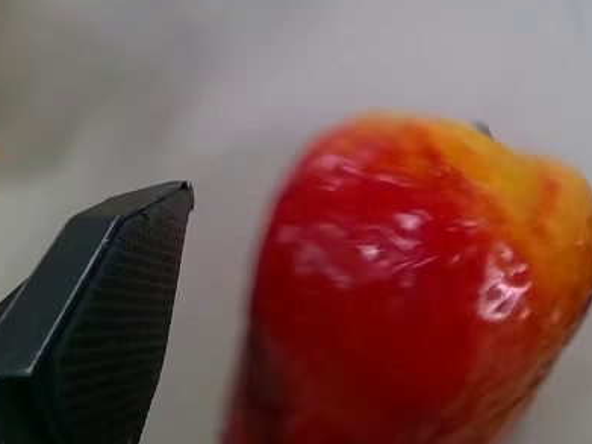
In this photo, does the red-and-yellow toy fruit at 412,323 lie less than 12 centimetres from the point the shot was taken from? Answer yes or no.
Yes

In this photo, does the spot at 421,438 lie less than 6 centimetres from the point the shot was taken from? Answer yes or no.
No

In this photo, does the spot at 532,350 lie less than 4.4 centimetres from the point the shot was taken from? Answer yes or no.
No

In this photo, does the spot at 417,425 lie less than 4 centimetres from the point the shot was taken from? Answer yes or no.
No

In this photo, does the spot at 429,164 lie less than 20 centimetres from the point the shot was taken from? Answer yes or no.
Yes

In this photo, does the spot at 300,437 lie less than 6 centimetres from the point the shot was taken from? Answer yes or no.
No

